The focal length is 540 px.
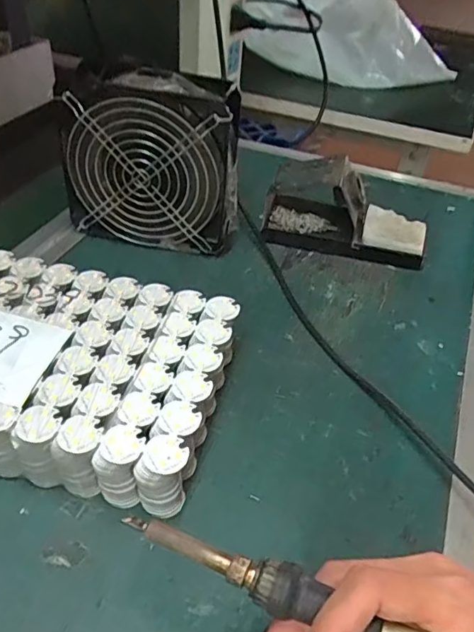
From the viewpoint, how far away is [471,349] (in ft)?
1.44

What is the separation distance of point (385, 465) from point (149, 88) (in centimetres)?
33.5

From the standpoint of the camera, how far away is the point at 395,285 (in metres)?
0.50

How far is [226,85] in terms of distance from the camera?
0.46 meters

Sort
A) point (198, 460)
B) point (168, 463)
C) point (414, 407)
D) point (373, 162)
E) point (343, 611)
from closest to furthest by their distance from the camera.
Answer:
point (343, 611) → point (168, 463) → point (198, 460) → point (414, 407) → point (373, 162)

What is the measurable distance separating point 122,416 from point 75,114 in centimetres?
27.3

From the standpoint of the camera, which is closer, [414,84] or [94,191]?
[94,191]

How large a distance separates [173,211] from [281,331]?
5.88 inches

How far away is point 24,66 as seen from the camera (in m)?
0.68

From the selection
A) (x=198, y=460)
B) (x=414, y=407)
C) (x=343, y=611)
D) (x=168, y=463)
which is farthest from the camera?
(x=414, y=407)

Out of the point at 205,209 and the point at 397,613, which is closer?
the point at 397,613

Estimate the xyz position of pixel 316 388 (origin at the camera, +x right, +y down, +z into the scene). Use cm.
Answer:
(5.9, 5.4, 40.0)

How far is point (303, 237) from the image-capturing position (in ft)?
1.74

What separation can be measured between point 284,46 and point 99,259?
57.7cm

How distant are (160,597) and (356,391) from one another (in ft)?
0.64

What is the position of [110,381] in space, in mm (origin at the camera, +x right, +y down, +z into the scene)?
(-78, 40, 331)

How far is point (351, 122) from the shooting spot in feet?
2.61

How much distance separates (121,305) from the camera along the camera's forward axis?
1.248ft

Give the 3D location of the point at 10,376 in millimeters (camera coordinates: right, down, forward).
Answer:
(-137, 37, 326)

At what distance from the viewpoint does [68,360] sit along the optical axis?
0.34 metres

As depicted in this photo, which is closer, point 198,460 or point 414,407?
point 198,460

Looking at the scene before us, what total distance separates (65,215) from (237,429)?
0.29 metres

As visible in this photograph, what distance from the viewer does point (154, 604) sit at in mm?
285
